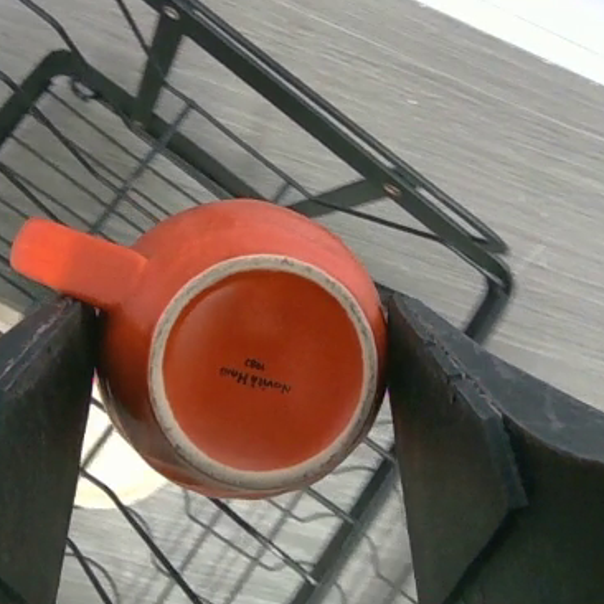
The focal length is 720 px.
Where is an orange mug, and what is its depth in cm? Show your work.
Position in the image: (241, 350)
Edge pixels: (190, 210), (217, 496)
Size in pixels = sqrt((217 - 190)^2 + (496 - 210)^2) = 287 px
Physical size ≈ 5.1 cm
Depth = focal length * physical size / size in pixels = 720 * 5.1 / 287 = 12.8 cm
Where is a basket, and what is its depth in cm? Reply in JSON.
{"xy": [119, 119], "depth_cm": 44.5}
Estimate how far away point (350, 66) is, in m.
0.503
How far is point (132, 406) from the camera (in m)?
0.125
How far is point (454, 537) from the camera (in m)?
0.097
